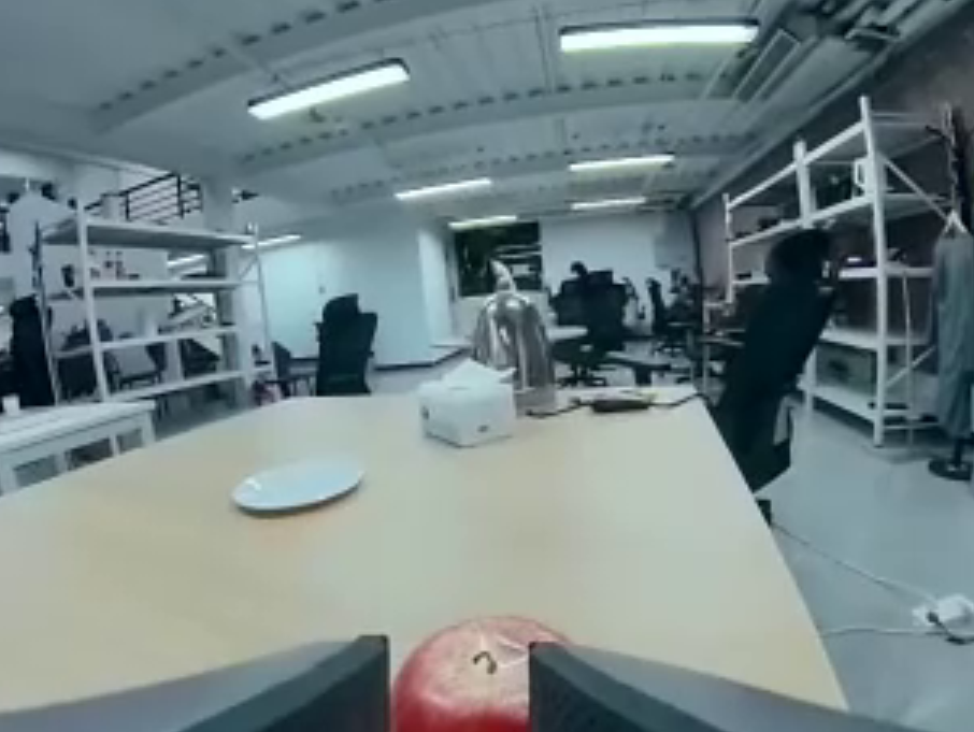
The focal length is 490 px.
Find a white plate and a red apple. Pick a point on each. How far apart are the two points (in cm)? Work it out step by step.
White plate: pixel (285, 488), depth ≈ 54.6 cm
Red apple: pixel (456, 701), depth ≈ 13.6 cm
Gap across the image ≈ 20.7 cm
Depth gap = 54.6 - 13.6 = 41.0 cm
Straight-line distance = sqrt(gap across the image^2 + depth gap^2) = sqrt(20.7^2 + 41.0^2) = 45.9 cm
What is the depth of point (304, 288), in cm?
557.7
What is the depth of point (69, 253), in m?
2.901
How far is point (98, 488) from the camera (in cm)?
61.4
